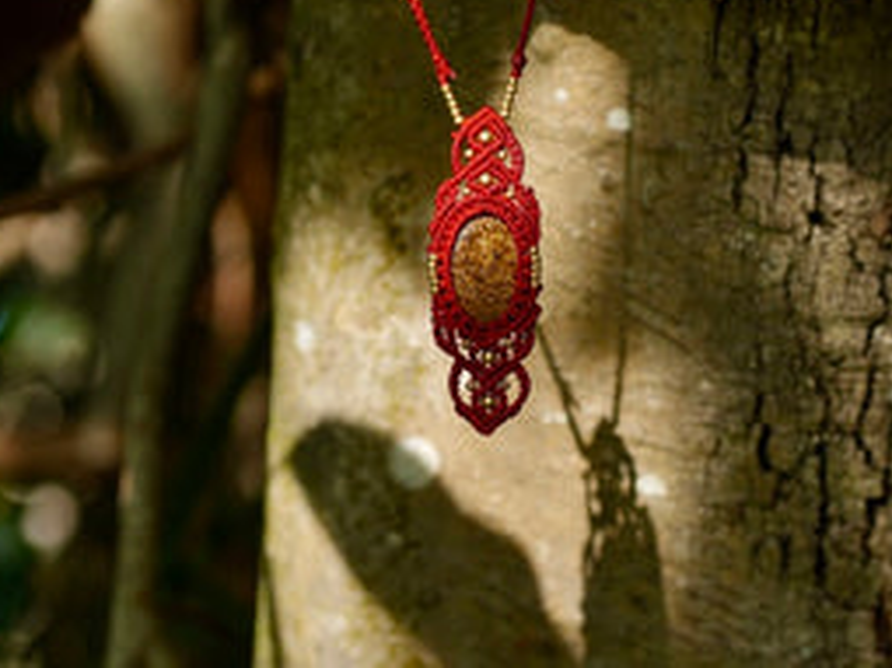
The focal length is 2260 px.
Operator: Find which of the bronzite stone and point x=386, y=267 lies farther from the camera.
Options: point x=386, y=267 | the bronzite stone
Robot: point x=386, y=267
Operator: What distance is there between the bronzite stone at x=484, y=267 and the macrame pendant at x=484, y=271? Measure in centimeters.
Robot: 0.1 cm.
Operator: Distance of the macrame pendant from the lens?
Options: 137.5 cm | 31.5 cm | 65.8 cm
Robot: 65.8 cm
